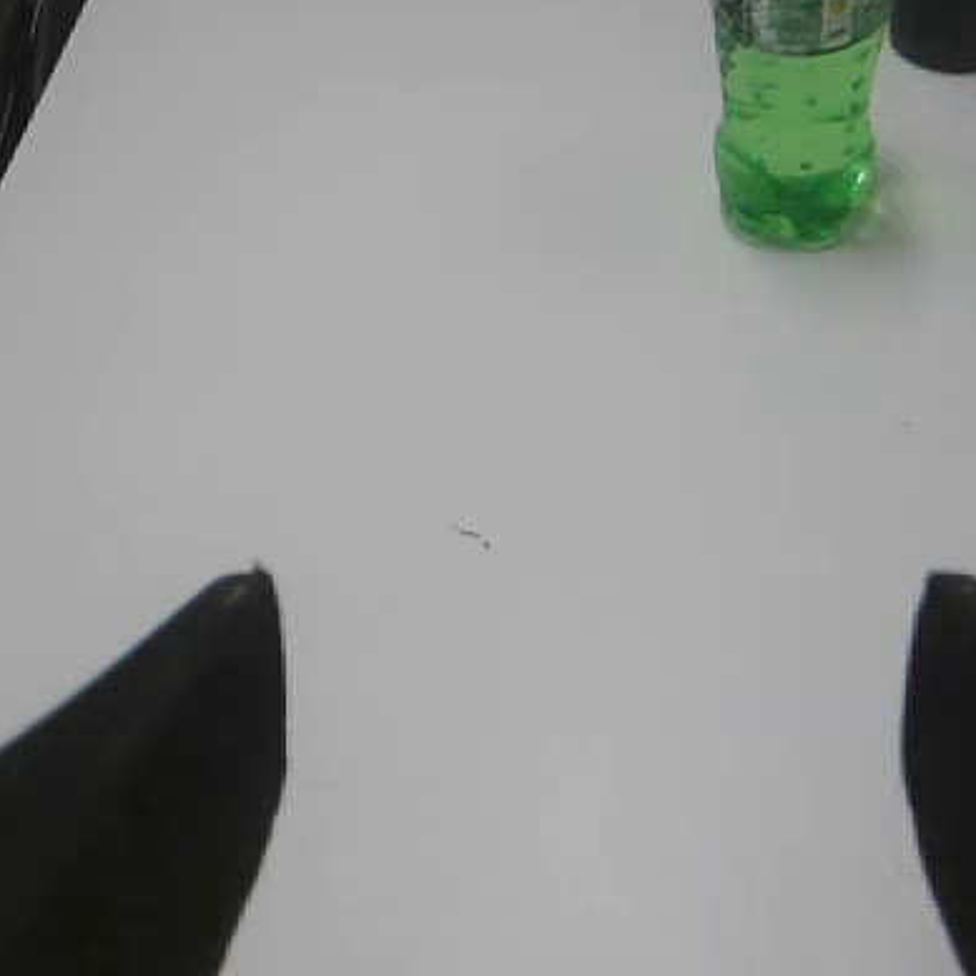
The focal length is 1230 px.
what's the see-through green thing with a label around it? a plastic drink bottle
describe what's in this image A wrist camera view of two dark gripper fingers over a pale, mostly empty surface, with a green bottle and part of a dark object near the top right.
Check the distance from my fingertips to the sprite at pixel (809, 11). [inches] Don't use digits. Twelve inches
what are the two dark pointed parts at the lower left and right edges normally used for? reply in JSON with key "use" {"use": "gripping and picking up objects"}
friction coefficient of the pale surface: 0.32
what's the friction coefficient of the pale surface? 0.32
